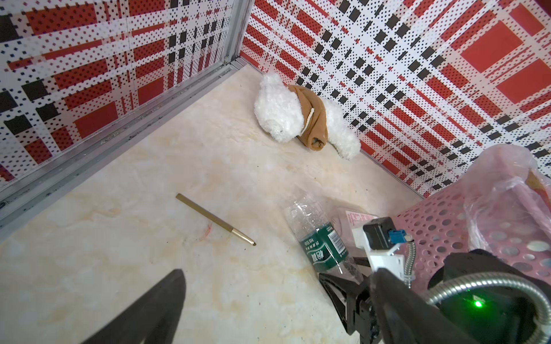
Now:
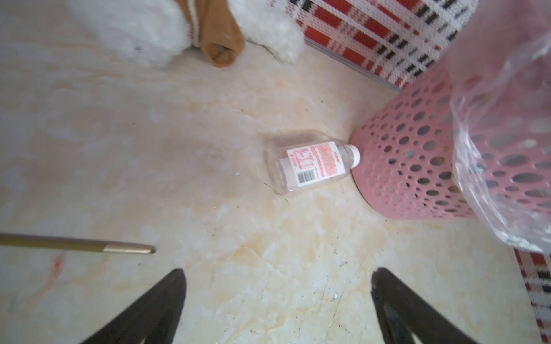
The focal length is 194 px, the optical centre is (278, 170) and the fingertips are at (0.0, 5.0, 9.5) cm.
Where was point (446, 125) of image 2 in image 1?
[462, 220]
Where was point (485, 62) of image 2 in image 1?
[482, 186]
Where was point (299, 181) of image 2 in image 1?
[352, 233]
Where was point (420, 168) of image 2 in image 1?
[445, 250]
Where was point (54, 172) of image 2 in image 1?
[217, 178]
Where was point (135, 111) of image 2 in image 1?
[259, 160]
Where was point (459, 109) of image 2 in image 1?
[469, 210]
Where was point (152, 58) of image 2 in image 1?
[284, 137]
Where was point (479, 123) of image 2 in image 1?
[484, 222]
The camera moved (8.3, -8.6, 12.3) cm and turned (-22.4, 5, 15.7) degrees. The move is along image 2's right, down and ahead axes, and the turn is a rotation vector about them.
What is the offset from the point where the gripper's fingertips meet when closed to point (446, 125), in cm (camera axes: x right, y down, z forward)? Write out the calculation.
Same point in image 1: (462, 220)
Lens distortion: small, but non-square pixels can throw off triangulation
Depth by eye ≈ 21.6 cm
Right of the camera ≈ 18.7 cm
Down from the camera ≈ -4.7 cm
Offset = (right, down, depth) − fingertips = (18.7, -4.7, 21.6) − (0.0, 5.0, 9.5) = (18.7, -9.7, 12.1) cm
Is that point where the fingertips would close? no
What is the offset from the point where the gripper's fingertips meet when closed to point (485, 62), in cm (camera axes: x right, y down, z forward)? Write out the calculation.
Same point in image 1: (482, 186)
Lens distortion: small
Without the rotation = (482, 186) rotated by (22.4, -5, -15.7) degrees = (454, 55)
Disparity in x = 454 − 485 = -31 px
Pixels from centre = 454 − 278 = 176 px
Depth = (focal length × move right − pixels from centre × move ahead) / disparity = (194 × 8.3 − 176 × 12.3) / (-31) = (1610.2 − 2164.8) / (-31) = -554.6 / (-31) = 17.9 cm
Right of the camera ≈ 19.2 cm
Down from the camera ≈ -9.3 cm
Offset = (right, down, depth) − fingertips = (19.2, -9.3, 17.9) − (0.0, 5.0, 9.5) = (19.2, -14.3, 8.4) cm
Is that point where the fingertips would close? no
